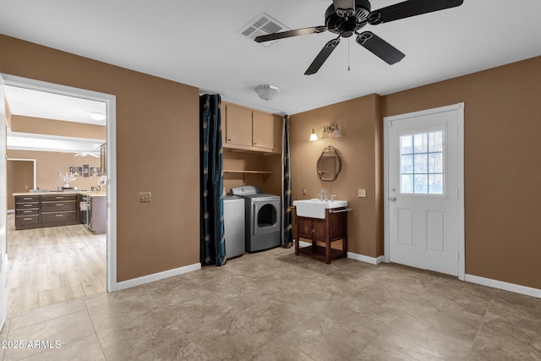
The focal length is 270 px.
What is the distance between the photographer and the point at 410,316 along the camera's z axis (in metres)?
2.38

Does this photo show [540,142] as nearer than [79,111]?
Yes

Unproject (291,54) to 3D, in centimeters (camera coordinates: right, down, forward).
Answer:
(21, -129, 272)

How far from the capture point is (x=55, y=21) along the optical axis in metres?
2.17

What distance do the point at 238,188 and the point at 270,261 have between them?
142cm

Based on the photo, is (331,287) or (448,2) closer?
(448,2)

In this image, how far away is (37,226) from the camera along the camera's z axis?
6855mm

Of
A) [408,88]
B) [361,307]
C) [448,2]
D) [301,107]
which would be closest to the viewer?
[448,2]

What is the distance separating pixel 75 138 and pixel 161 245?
4286mm

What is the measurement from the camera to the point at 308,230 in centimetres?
420

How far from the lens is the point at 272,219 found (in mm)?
4840

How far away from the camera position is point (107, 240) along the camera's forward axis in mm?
2912

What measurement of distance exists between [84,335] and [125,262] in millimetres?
961

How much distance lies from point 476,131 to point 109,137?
166 inches

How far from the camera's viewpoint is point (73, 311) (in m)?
2.50

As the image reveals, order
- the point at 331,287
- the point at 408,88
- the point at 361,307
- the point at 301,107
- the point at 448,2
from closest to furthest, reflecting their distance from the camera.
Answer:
the point at 448,2 → the point at 361,307 → the point at 331,287 → the point at 408,88 → the point at 301,107

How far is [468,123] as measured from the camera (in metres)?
3.22

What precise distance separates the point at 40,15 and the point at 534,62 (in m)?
4.64

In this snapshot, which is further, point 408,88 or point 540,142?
point 408,88

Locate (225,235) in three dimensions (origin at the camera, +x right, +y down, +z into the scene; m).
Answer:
(-0.70, 0.85, 4.09)

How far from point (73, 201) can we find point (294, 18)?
7.96 m

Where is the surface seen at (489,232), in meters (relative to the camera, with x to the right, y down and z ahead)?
(2.53, 0.61, 3.08)

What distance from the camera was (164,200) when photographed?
3.33 metres
